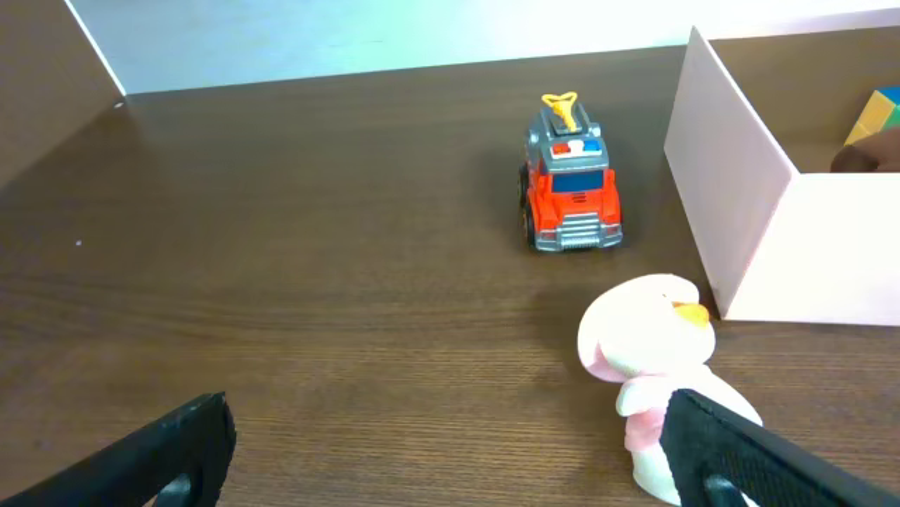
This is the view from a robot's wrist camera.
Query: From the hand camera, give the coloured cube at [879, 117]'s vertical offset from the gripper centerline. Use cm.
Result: 1.9 up
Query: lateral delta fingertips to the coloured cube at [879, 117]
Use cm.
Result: 30.0 to the right
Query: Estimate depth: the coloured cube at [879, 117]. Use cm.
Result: 31.8
